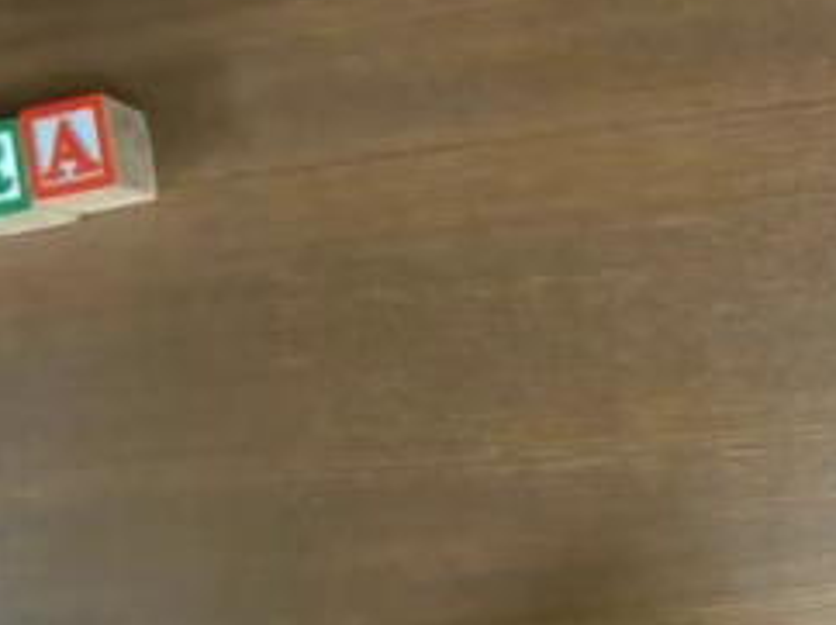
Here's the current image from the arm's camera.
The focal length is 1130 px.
- If the block at <88, 139> were pushed to the left in the image, would it end up nearer the photo's centre?
- no
- Of right or left, which half of the picture lacks the block at <88, 139>?
- right
